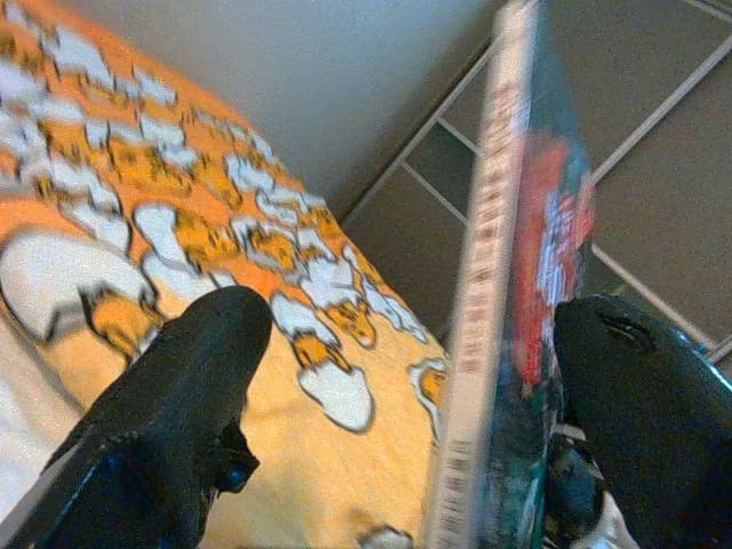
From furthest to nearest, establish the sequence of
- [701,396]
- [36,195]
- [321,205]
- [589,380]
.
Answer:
[321,205] > [36,195] > [589,380] > [701,396]

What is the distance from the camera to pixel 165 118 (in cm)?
96.3

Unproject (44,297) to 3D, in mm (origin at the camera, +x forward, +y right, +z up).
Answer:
(400, -281, -16)

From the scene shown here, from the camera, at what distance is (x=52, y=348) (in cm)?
38.6

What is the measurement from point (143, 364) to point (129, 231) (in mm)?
598

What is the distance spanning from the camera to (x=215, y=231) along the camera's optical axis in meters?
0.757

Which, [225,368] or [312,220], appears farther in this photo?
[312,220]

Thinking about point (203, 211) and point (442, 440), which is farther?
point (203, 211)

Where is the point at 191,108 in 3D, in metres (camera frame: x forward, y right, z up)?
(1.125, -0.434, 0.414)

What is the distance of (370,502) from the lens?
522 mm

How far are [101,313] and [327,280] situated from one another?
0.510 m

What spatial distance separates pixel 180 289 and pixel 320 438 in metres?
0.248

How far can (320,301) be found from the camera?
0.815 meters

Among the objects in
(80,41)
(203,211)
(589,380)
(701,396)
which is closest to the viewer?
(701,396)

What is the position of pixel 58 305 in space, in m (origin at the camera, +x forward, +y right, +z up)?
(0.402, -0.270, -0.023)

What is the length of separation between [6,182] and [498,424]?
1.794 ft

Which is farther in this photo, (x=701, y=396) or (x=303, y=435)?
(x=303, y=435)

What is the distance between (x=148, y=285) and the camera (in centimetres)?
50.1

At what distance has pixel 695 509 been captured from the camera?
0.204ft

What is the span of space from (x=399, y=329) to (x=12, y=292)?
2.212ft

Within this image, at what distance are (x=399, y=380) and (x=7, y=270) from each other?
56.1cm

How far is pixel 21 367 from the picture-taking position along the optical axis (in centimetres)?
38.1

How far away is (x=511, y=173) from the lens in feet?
0.370
